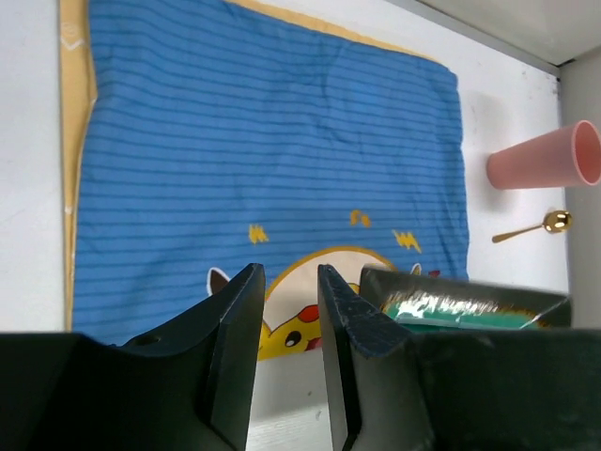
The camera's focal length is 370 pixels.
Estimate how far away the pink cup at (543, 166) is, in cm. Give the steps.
Actual span ≈ 7.1 cm
Edges: (542, 135), (545, 187)
Span in the image = √((545 - 542)² + (187 - 135)²) = 52 px
Distance from the camera = focal length · actual span / span in the image = 370 · 7.1 / 52 = 50.5 cm
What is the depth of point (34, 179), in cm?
28.4
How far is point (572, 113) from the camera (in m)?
0.737
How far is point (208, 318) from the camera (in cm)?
9.0
